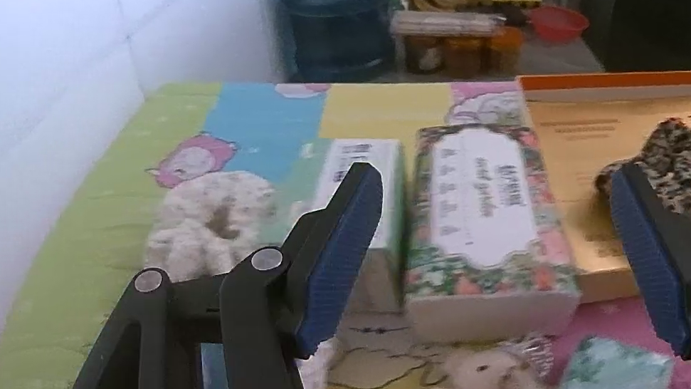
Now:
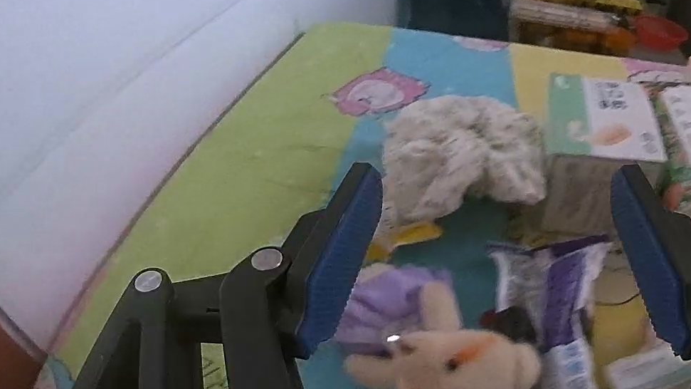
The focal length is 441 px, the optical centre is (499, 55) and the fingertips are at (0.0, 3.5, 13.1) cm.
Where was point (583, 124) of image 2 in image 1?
[306, 205]
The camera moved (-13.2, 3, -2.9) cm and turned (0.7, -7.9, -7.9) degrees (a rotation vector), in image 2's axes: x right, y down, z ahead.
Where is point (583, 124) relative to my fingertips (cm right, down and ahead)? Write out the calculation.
Match in image 1: (306, 205)
Lens distortion: too large to triangulate
Depth ≈ 25.1 cm
Right of the camera = (x - centre x) * depth / focal length = (583 - 499) * 25.1 / 441 = 4.8 cm
Down from the camera = (y - centre y) * depth / focal length = (124 - 55) * 25.1 / 441 = 3.9 cm
Offset = (right, down, depth) - fingertips = (4.8, 3.9, 25.1) - (0.0, 3.5, 13.1) = (4.8, 0.4, 12.0) cm
Between the fingers? no
